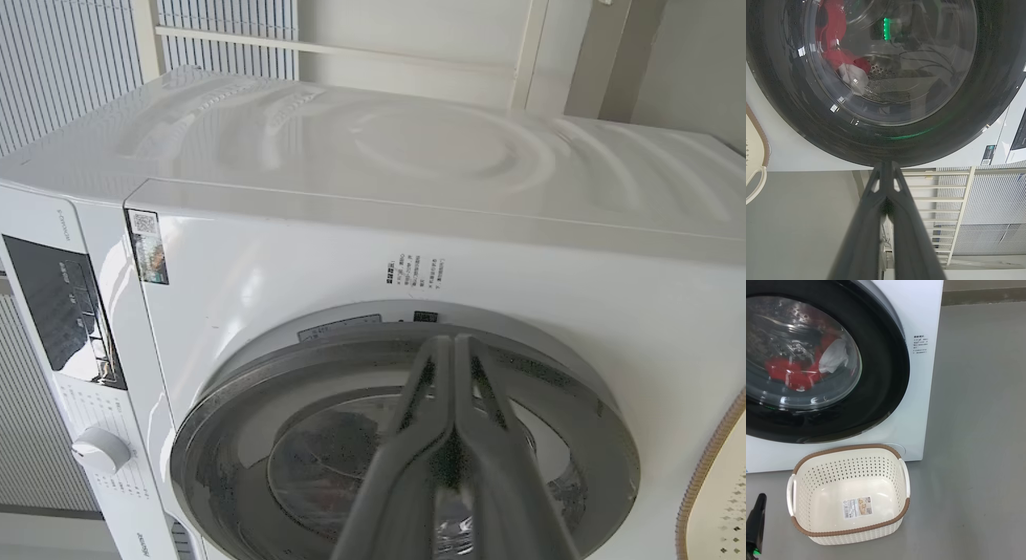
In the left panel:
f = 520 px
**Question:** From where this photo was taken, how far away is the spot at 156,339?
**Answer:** ~48.5 cm

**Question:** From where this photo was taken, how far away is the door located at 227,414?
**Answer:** ~46.6 cm

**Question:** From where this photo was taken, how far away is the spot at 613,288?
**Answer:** ~41.6 cm

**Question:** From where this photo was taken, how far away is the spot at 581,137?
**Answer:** ~64.3 cm

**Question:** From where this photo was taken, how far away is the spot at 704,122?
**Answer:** ~75.8 cm

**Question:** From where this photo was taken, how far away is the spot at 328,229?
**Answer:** ~41.3 cm

